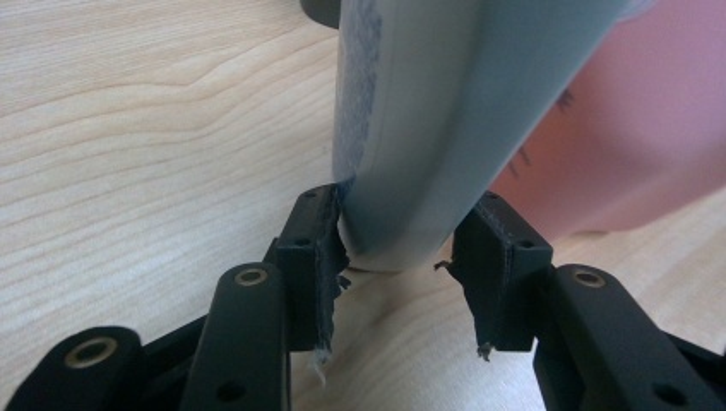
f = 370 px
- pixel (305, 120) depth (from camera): 155 millimetres
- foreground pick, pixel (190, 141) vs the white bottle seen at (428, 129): the white bottle seen at (428, 129)
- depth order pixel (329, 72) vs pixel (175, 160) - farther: pixel (329, 72)
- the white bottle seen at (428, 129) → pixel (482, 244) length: 37 millimetres
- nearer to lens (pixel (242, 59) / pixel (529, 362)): pixel (529, 362)
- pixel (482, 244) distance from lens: 83 millimetres
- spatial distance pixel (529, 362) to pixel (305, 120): 121 millimetres
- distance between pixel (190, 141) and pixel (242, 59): 49 millimetres
